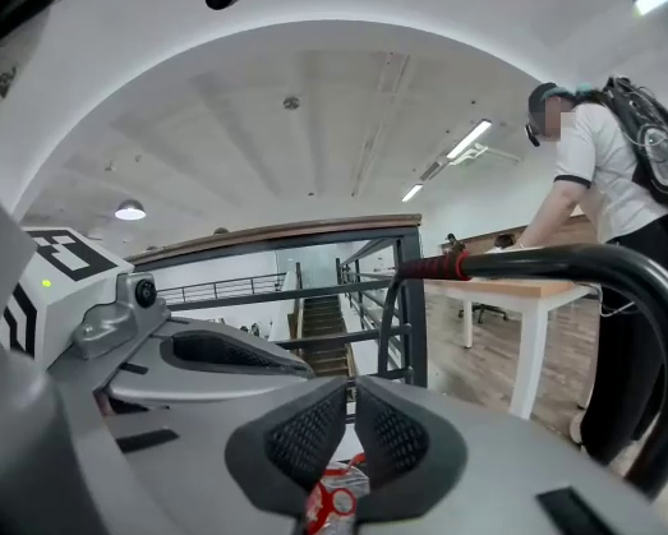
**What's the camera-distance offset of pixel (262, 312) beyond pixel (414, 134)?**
Approximately 262 cm

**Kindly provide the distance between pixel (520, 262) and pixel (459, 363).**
Approximately 168 cm

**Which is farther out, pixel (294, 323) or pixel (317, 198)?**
Pixel (317, 198)

